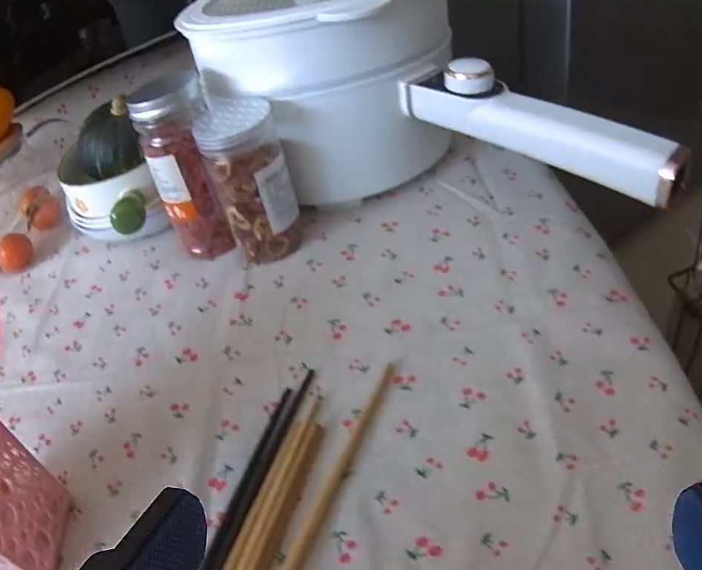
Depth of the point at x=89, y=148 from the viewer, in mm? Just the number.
468
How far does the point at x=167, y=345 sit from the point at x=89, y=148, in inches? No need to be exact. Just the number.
9
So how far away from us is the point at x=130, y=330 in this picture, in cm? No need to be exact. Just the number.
41
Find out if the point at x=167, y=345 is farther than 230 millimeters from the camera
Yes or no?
yes
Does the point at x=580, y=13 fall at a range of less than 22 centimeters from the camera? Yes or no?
no
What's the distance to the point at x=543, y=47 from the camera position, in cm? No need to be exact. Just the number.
55
